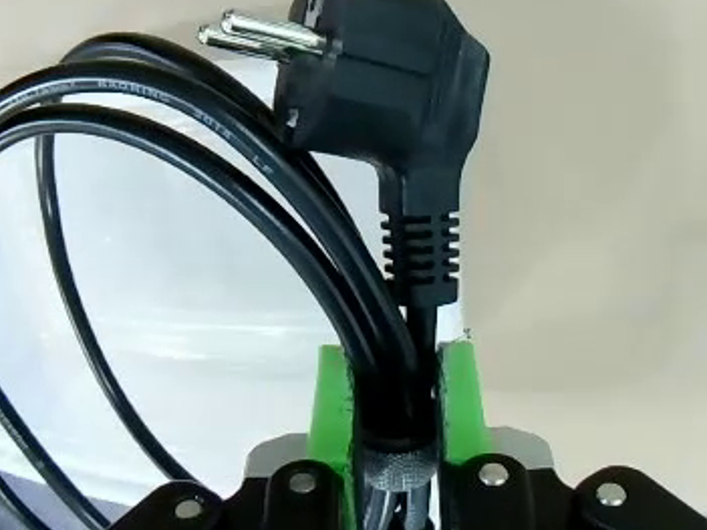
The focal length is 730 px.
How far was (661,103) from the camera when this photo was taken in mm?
305

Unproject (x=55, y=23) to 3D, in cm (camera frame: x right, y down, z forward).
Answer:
(-17.2, -13.5, 37.9)

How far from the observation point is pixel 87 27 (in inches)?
14.71

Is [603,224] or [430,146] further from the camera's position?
[603,224]

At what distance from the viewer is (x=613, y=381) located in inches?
15.05

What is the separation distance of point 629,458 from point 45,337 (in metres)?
0.386

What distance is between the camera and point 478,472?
10.9cm

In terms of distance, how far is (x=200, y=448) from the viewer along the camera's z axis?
1.514 feet

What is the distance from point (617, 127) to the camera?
12.49 inches

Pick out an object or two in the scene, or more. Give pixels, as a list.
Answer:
- coil (43,222)

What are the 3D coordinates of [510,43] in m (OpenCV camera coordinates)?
(0.070, -0.100, 0.314)

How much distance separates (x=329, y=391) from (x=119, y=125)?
6.3cm

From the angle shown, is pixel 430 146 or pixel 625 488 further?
pixel 430 146

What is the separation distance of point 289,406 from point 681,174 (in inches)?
10.21

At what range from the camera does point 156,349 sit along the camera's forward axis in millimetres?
458

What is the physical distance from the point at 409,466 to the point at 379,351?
0.026m

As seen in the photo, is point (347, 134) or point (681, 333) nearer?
point (347, 134)

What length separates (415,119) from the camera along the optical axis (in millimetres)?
123
